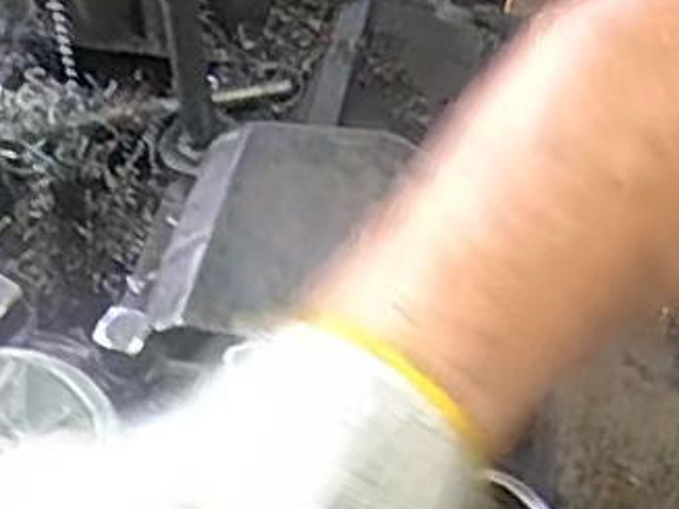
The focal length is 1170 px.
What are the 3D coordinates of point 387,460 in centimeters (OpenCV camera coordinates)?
(0.8, 3.5, 20.2)

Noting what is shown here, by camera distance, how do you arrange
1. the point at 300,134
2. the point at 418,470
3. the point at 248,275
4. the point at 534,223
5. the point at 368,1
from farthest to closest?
1. the point at 368,1
2. the point at 300,134
3. the point at 248,275
4. the point at 534,223
5. the point at 418,470

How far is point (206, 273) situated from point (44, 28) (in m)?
0.354

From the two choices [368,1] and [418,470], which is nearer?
[418,470]

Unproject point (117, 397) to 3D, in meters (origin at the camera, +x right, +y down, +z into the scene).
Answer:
(-0.075, 0.048, 0.399)

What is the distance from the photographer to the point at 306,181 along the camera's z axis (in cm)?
57.2

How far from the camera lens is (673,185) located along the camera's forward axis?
0.898 ft

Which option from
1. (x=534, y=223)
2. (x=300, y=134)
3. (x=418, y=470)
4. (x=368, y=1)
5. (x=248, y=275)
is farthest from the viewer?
(x=368, y=1)

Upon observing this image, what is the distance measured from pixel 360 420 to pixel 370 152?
15.08 inches

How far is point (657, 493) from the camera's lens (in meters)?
1.529

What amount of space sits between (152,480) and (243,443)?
1.7cm

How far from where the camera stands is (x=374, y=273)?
235mm

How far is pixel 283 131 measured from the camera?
582mm

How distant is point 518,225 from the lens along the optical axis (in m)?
0.245

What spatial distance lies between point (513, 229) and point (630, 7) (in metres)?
0.091

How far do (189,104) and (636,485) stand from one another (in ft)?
3.358

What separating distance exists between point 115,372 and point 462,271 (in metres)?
0.199

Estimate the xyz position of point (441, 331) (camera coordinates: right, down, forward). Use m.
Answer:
(0.019, 0.014, 0.222)

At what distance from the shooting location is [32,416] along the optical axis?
0.352 metres

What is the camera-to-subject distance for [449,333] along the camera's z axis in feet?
0.729

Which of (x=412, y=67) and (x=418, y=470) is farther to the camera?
(x=412, y=67)

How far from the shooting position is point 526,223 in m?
0.246

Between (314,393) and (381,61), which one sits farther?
(381,61)
